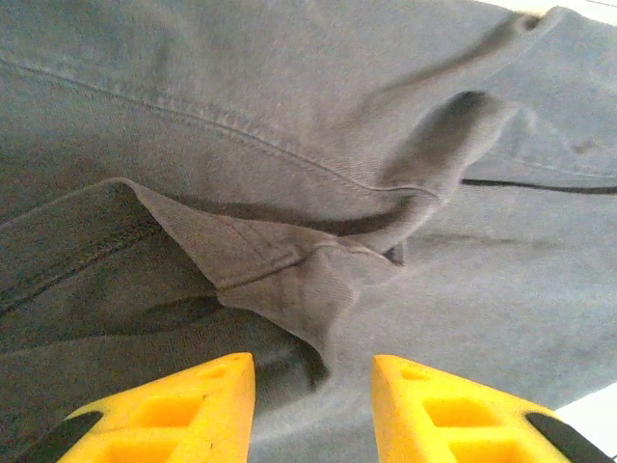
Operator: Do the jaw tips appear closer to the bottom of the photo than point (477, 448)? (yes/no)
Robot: No.
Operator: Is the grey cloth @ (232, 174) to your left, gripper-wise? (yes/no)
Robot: yes
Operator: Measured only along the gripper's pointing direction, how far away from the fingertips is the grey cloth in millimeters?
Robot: Only counting the approach direction, the grey cloth is forward of the fingertip plane by 62mm.
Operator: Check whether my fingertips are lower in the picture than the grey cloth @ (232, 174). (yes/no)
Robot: Yes.
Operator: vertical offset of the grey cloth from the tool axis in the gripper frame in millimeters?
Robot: In the wrist view, the vertical jog that puts the tool tip in line with the grey cloth is 31mm up.
